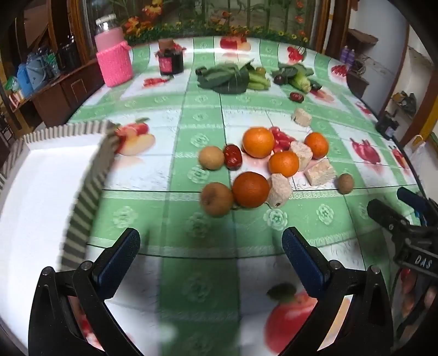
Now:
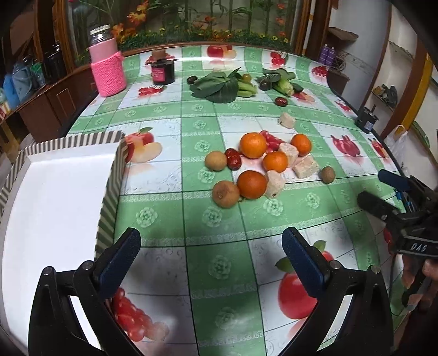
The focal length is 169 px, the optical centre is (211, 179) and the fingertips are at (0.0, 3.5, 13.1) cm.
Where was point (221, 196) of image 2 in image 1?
[207, 201]
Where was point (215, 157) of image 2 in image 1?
[210, 153]
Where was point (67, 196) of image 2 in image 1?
[53, 187]
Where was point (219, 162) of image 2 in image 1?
[214, 159]
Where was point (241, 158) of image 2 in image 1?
[242, 157]
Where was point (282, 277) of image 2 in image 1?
[273, 308]
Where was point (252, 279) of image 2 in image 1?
[235, 306]
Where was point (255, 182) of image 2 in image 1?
[253, 186]
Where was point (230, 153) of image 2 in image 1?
[229, 150]
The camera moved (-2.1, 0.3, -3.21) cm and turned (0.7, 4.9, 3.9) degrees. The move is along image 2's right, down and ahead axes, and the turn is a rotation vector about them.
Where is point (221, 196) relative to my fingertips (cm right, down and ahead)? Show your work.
Same point in image 1: (207, 201)
Lens distortion: small
Without the rotation = (207, 201) rotated by (-0.7, -4.9, -3.9) degrees = (194, 204)
Disparity in x = 194 - 221 = -27 px
Pixels from centre = 194 - 211 = -17 px
Depth = (focal length * move right - pixels from centre * move ahead) / disparity = (169 * (-2.1) - (-17) * (-3.21)) / (-27) = (-354.9 - 54.57) / (-27) = -409.47 / (-27) = 15.2 cm
Right of the camera = (x - centre x) * depth / focal length = (221 - 211) * 15.2 / 169 = 0.9 cm
Down from the camera = (y - centre y) * depth / focal length = (196 - 179) * 15.2 / 169 = 1.5 cm
From the fingertips = (right, down, depth) - fingertips = (0.9, 1.5, 15.2) - (0.0, 3.5, 13.1) = (0.9, -2.0, 2.1) cm
Between the fingers? no
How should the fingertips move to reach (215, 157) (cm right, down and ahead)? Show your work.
Same point in image 1: (210, 153)
Lens distortion: small
Without the rotation = (210, 153) rotated by (-0.7, -4.9, -3.9) degrees = (194, 156)
Disparity in x = 194 - 215 = -21 px
Pixels from centre = 194 - 211 = -17 px
Depth = (focal length * move right - pixels from centre * move ahead) / disparity = (169 * (-2.1) - (-17) * (-3.21)) / (-21) = (-354.9 - 54.57) / (-21) = -409.47 / (-21) = 19.5 cm
Right of the camera = (x - centre x) * depth / focal length = (215 - 211) * 19.5 / 169 = 0.5 cm
Down from the camera = (y - centre y) * depth / focal length = (157 - 179) * 19.5 / 169 = -2.5 cm
From the fingertips = (right, down, depth) - fingertips = (0.5, -2.5, 19.5) - (0.0, 3.5, 13.1) = (0.5, -6.0, 6.4) cm
Between the fingers? no
